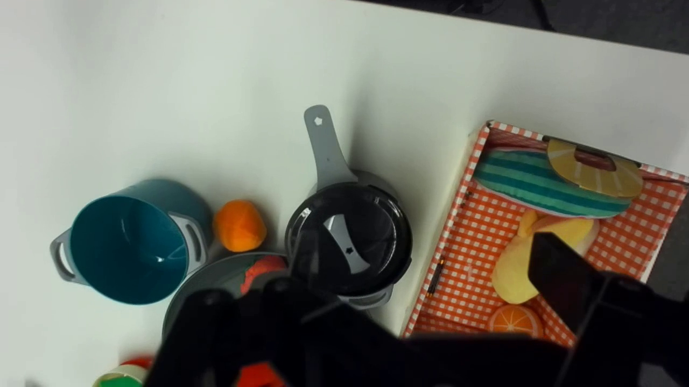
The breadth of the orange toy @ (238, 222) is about 0.05 m.
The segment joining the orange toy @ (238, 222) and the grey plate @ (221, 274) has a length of 0.09 m.
